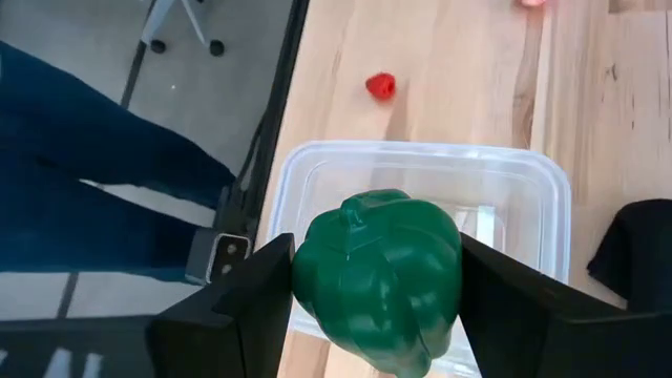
Tell me where the dark green toy vegetable is, measured from the fingertips: x, y, z in millimeters, camera axes x forward, y right, z down.

(-27, -2, -1)

